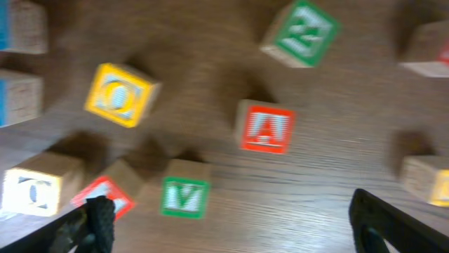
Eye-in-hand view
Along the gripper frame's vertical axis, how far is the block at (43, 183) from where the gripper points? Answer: down: 2.5 cm
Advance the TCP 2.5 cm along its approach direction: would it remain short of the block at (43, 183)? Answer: yep
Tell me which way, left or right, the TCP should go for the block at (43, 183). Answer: left
